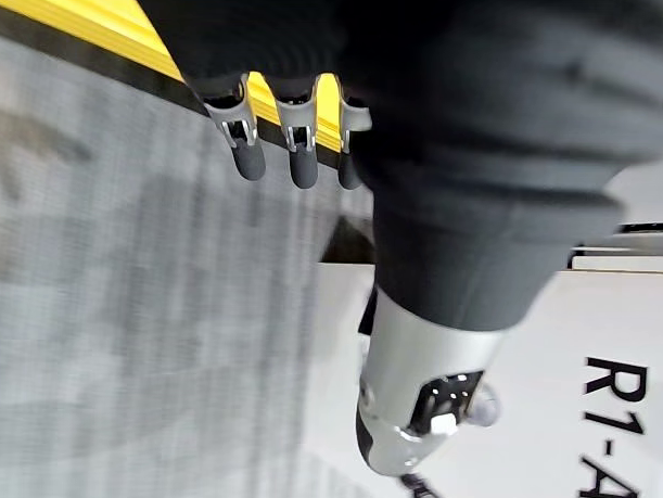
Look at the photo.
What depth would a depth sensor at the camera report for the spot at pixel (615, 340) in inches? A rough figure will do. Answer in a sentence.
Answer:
The spot at pixel (615, 340) sits about 15 inches away.
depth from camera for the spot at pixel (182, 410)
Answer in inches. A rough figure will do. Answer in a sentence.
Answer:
The depth is 24 inches.
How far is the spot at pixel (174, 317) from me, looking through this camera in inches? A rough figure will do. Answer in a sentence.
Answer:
The spot at pixel (174, 317) sits about 24 inches away.
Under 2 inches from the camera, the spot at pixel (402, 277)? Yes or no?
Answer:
no
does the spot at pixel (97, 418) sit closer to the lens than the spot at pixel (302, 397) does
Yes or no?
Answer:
yes
